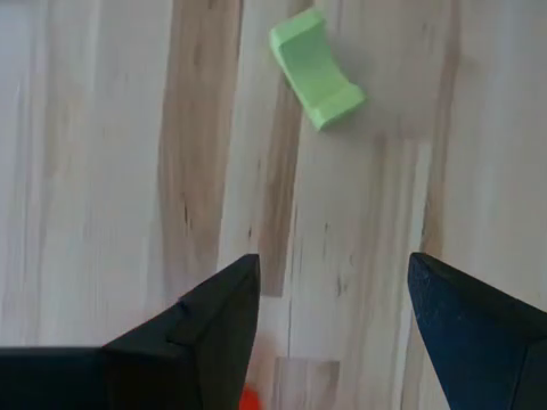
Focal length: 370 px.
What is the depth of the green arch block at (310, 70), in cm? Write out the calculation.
True size ≈ 3.1 cm
Edge pixels: (289, 82), (333, 58)
Apparent size = sqrt((333 - 289)^2 + (82 - 58)^2) = 50 px
Distance from the camera = focal length * true size / apparent size = 370 * 3.1 / 50 = 22.9 cm
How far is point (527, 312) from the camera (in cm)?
7.0
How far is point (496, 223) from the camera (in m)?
0.247
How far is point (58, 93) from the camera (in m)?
0.223
